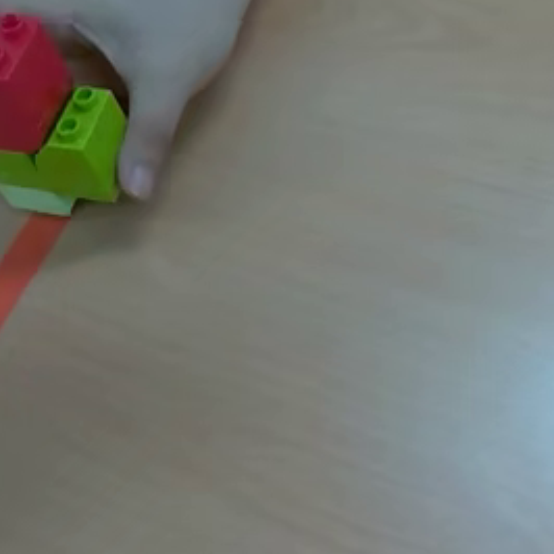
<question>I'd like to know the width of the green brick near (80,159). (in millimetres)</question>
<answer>About 30 millimetres</answer>
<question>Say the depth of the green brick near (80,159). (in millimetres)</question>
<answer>About 337 millimetres</answer>
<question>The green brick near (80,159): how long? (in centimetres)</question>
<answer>About 4.8 centimetres</answer>
